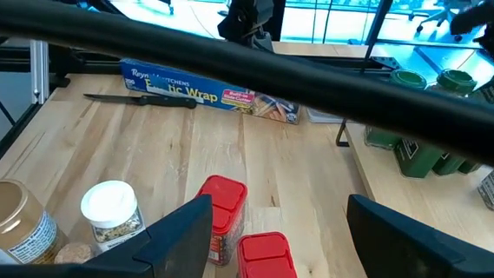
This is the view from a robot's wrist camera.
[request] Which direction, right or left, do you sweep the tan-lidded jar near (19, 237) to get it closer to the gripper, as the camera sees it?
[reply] right
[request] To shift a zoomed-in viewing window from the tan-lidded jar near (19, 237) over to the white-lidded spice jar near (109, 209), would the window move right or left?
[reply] right
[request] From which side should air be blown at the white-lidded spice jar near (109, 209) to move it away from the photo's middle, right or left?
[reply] right
